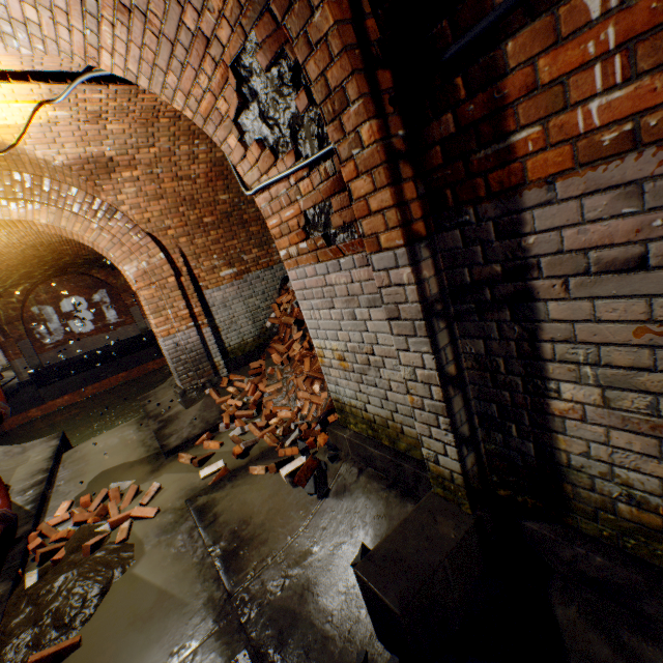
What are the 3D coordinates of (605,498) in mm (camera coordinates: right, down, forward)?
(1224, 747, 1480)

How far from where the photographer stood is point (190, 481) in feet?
14.6

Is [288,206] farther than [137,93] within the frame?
No

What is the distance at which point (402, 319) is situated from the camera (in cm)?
173

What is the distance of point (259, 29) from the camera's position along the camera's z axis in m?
1.72

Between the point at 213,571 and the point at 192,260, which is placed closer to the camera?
the point at 213,571

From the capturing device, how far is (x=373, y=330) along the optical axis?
2.31m

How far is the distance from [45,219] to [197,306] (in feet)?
8.74

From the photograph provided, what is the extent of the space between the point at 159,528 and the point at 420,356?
3717 mm

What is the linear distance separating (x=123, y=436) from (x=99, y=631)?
468 cm

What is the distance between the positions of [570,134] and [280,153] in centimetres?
170

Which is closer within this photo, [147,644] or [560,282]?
[560,282]

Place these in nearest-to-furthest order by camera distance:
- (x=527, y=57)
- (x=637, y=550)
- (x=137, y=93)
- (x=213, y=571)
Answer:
(x=527, y=57), (x=637, y=550), (x=213, y=571), (x=137, y=93)

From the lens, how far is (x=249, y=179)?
2.70 m

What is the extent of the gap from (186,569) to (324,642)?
5.49ft

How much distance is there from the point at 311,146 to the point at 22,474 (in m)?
7.66

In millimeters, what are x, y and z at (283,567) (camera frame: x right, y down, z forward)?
(-376, 1841, 2590)

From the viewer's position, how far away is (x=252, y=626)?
2.25 meters

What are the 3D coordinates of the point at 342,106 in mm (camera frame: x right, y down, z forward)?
(47, -978, 1438)

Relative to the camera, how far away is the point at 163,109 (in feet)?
14.6

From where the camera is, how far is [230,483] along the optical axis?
3877 mm

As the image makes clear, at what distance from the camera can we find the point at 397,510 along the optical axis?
2.44 meters

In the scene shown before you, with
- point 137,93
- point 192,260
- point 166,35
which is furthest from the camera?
point 192,260
